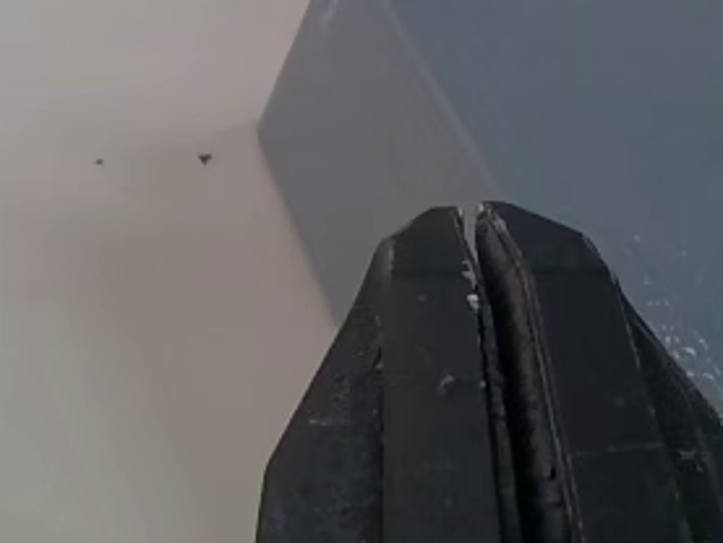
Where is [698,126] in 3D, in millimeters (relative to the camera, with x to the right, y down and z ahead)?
(44, -19, 133)

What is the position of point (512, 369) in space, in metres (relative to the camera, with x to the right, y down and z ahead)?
(0.011, 0.007, 0.072)

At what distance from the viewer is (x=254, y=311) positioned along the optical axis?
0.517 ft

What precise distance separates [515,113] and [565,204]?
13 millimetres

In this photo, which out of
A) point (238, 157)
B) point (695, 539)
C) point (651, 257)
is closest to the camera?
point (695, 539)

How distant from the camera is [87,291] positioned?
0.488ft

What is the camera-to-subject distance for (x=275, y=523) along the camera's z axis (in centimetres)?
6.4

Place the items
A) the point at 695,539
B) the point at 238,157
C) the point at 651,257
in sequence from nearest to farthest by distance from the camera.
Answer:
the point at 695,539, the point at 651,257, the point at 238,157

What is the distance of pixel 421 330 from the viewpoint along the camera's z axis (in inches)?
2.88

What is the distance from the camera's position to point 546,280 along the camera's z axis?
76 millimetres

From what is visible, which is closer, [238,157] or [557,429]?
[557,429]

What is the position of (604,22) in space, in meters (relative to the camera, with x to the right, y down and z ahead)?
(0.033, -0.033, 0.135)

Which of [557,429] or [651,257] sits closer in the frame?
[557,429]

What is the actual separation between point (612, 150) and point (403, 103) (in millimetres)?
26

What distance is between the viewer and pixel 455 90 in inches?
4.77

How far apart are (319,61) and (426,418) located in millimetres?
87

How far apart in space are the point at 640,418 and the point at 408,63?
0.222 feet

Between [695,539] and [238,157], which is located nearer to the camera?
[695,539]

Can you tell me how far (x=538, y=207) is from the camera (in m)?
0.12

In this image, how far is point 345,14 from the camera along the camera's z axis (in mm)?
131

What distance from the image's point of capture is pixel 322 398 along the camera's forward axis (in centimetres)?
7.2
